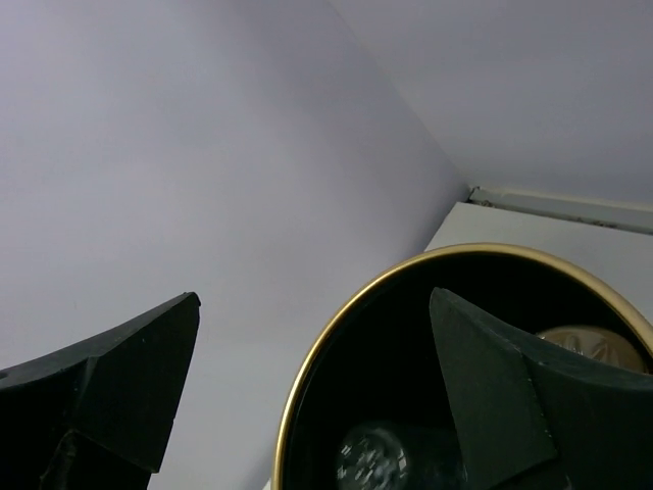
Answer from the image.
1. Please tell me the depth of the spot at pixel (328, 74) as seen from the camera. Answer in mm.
About 511 mm from the camera.
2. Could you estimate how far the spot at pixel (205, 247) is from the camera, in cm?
It's 49.7 cm away.
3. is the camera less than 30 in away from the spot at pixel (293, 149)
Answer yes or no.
Yes
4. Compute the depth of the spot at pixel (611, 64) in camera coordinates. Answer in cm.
Roughly 34.5 cm from the viewpoint.
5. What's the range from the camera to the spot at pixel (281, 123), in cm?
That's 50.0 cm.
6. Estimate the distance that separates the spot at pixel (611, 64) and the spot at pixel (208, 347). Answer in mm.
Roughly 531 mm.
